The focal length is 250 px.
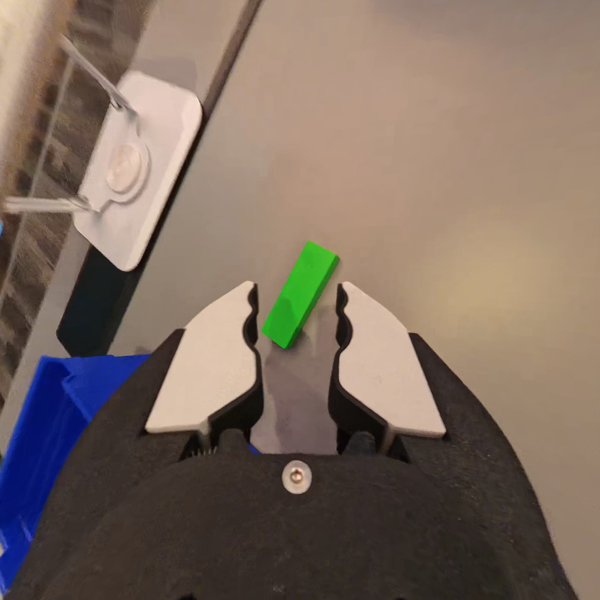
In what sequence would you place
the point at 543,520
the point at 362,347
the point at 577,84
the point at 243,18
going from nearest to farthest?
the point at 543,520
the point at 362,347
the point at 577,84
the point at 243,18

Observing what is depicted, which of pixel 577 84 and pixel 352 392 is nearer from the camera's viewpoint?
pixel 352 392

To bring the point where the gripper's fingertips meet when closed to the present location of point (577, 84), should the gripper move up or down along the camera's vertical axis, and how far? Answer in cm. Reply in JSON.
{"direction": "up", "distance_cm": 12.7}

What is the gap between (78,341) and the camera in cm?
36.1

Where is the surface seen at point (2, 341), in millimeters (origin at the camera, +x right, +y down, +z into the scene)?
(-2504, 348, 2115)

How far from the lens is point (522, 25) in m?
0.170

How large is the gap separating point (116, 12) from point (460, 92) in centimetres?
246.4

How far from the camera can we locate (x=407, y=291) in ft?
0.633

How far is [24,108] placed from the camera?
6.85 inches

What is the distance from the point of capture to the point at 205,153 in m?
0.278

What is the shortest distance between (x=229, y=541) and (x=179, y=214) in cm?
31.2

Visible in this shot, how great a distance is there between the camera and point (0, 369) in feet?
6.935

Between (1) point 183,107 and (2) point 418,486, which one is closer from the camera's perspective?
(2) point 418,486

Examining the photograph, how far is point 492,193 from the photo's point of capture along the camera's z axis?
6.84 inches

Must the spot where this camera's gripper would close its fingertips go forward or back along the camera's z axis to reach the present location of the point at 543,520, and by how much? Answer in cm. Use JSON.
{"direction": "back", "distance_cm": 9.7}

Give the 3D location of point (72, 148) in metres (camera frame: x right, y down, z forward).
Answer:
(-1.556, -1.037, 1.721)

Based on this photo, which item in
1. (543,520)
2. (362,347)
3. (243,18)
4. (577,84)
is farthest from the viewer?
(243,18)

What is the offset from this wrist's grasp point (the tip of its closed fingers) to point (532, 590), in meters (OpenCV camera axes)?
(0.036, 0.051, -0.107)

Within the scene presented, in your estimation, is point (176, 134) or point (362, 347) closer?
point (362, 347)

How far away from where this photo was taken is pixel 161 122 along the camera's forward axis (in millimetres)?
302

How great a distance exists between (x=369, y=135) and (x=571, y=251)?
0.532 feet

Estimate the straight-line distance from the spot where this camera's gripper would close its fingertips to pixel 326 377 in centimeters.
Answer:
10.6

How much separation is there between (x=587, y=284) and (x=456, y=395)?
159 millimetres

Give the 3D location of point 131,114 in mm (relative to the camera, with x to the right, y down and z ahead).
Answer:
(-213, -234, 319)

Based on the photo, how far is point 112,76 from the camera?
61.14 inches

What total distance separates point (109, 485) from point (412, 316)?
0.620 feet

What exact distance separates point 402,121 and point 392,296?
0.452 ft
